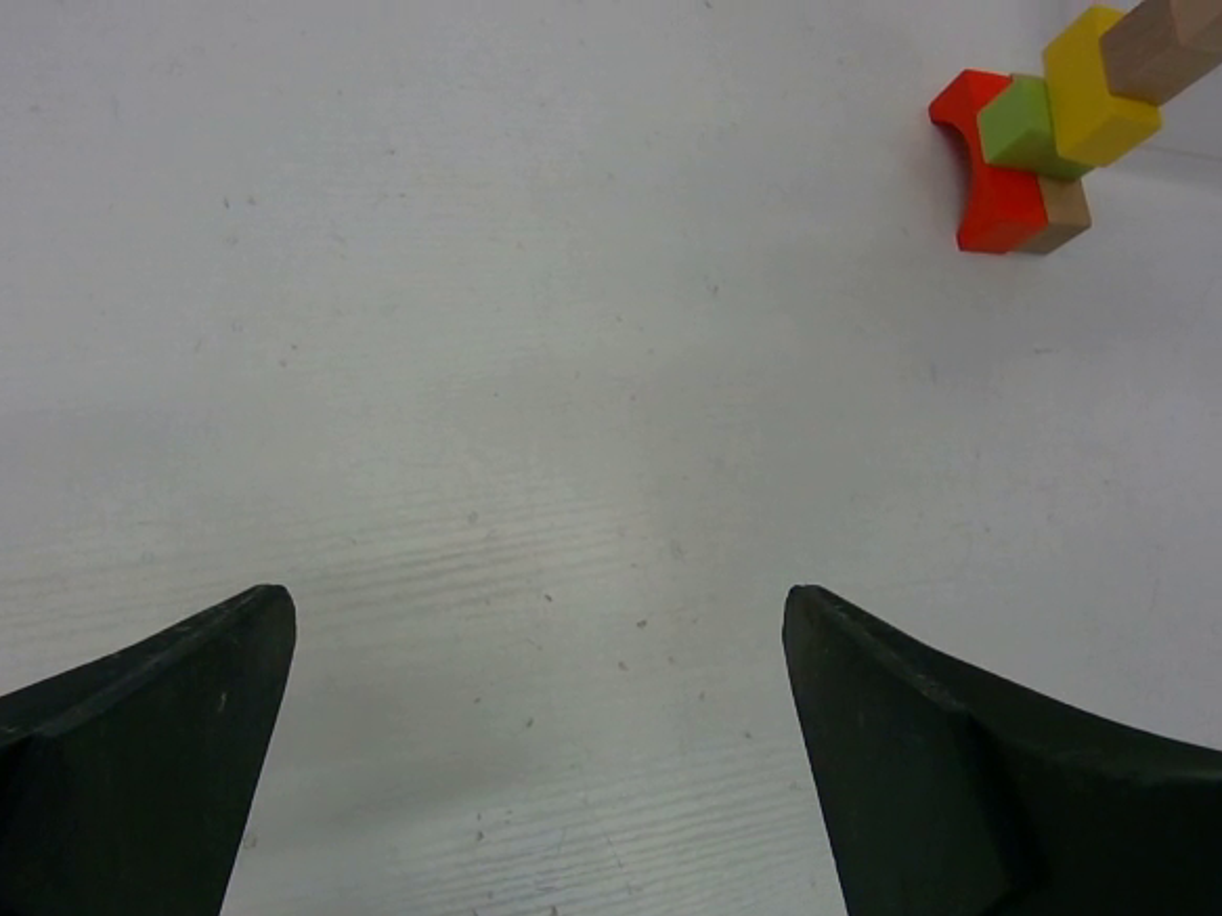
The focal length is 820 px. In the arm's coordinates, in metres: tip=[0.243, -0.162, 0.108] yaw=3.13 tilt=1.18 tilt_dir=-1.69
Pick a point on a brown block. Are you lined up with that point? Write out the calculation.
Brown block: at (1067, 204)
Going straight down, the gripper lands at: (450, 700)
Error right in the picture: about 0.256 m
Error up in the picture: about 0.214 m
Picture right, in the arm's axes = (cos(yaw), sin(yaw)) = (cos(3.13), sin(3.13)) = (-1.000, 0.012)
Picture up, in the arm's axes = (-sin(yaw), cos(yaw)) = (-0.012, -1.000)
Move = error right * picture right + error up * picture up = 0.256 * (-1.000, 0.012) + 0.214 * (-0.012, -1.000) = (-0.259, -0.211) m
Target = tip + move = (0.243, -0.162) + (-0.259, -0.211) = (-0.016, -0.373) m
Distance to move = sqrt((-0.259)^2 + (-0.211)^2) = 0.334 m
Lined up (within 0.02 m)? 0.334 >= 0.02, so no
